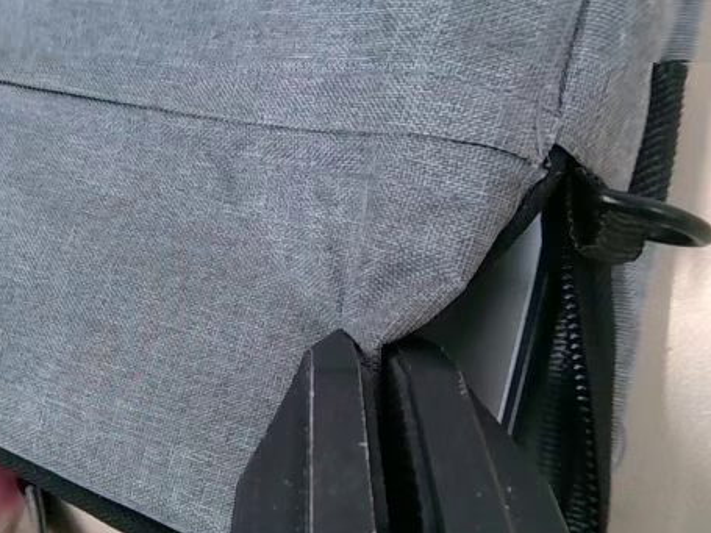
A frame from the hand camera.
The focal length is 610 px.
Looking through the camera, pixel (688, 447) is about 0.12 m away.
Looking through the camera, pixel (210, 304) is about 0.11 m away.
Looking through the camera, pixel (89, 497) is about 0.11 m away.
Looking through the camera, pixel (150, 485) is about 0.10 m away.
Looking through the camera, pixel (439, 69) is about 0.10 m away.
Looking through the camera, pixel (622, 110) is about 0.10 m away.
